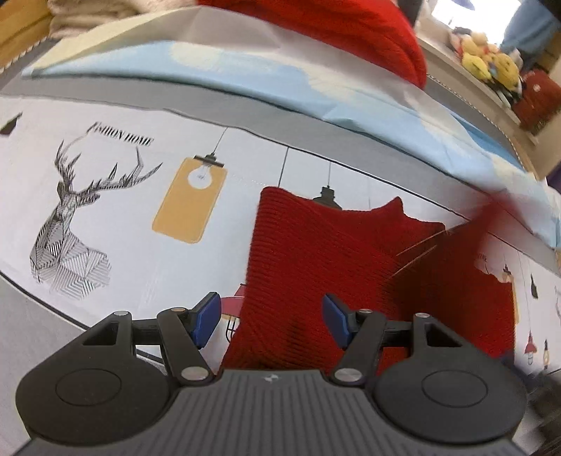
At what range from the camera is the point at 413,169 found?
1.424 ft

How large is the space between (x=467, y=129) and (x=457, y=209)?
16.39 inches

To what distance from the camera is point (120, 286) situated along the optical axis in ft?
0.750

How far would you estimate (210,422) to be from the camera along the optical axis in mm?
44

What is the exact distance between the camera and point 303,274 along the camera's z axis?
24.9 cm

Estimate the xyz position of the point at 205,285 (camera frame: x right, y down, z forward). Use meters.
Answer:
(-0.069, 0.049, 0.253)

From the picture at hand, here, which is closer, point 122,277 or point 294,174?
point 122,277

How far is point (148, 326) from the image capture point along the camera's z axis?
0.087m

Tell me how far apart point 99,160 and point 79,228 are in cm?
10.6

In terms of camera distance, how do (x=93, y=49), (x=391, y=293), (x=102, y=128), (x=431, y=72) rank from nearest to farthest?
(x=391, y=293), (x=102, y=128), (x=93, y=49), (x=431, y=72)

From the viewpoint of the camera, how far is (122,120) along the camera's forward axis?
1.074 feet

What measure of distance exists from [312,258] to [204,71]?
15.54 inches

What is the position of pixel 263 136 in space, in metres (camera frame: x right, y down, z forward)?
(-0.016, -0.150, 0.374)

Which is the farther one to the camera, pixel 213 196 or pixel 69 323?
pixel 213 196

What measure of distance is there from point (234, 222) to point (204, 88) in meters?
0.281

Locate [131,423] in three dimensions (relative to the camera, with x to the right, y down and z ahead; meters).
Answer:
(-0.030, 0.040, 0.039)

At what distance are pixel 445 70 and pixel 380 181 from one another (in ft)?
2.951

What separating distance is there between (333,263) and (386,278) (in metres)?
0.071

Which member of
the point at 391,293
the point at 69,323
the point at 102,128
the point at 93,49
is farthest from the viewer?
the point at 93,49

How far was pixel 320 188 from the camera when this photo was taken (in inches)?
13.83

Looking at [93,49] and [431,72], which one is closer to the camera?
[93,49]

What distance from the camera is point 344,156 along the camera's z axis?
397mm

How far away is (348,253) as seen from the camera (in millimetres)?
277
